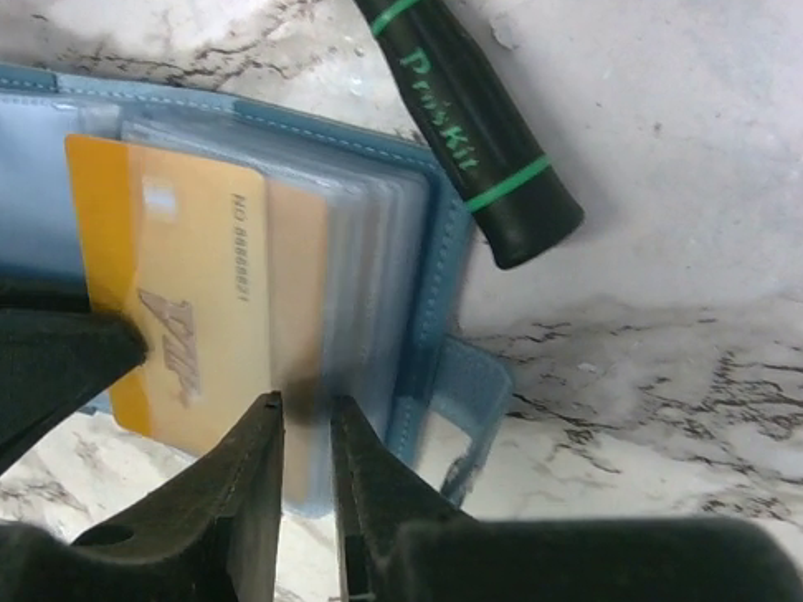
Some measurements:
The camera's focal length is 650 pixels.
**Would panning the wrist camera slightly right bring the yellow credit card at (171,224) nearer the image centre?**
no

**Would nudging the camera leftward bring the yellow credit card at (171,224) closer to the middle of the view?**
yes

